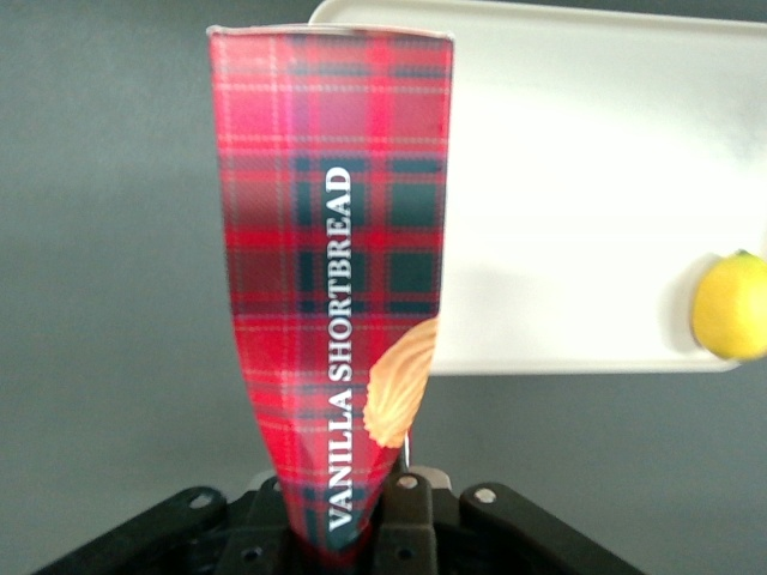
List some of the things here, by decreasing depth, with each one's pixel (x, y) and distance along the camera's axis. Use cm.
- yellow lemon: [729, 316], 36.0 cm
- white rectangular tray: [599, 162], 35.8 cm

